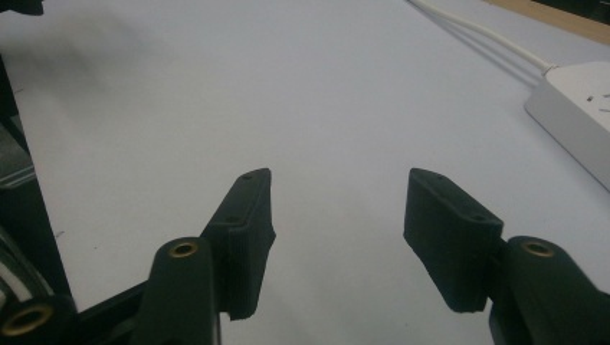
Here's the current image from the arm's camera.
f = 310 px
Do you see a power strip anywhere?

Yes

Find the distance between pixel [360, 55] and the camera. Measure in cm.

32.1

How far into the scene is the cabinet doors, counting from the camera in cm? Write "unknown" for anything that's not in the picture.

unknown

